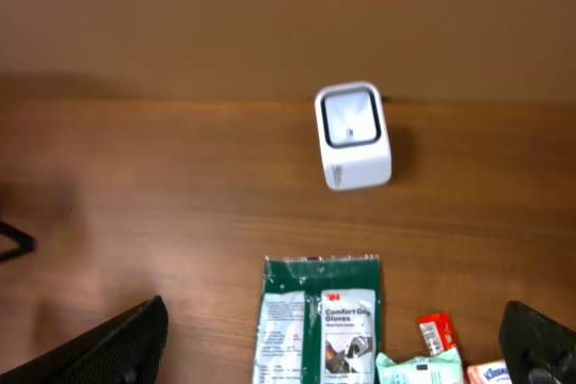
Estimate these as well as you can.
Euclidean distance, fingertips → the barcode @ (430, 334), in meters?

The gap from the gripper tips to the barcode @ (430, 334) is around 0.307 m.

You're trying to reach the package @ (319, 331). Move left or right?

To center on the package @ (319, 331), the arm must translate left.

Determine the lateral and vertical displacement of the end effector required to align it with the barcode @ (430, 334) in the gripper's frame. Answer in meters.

The sideways and vertical offset from the gripper's axis to the barcode @ (430, 334) is 0.100 m right and 0.215 m down.

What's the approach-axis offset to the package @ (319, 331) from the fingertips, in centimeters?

Along where the gripper points, the separation between its tips and the package @ (319, 331) is 20.8 cm.

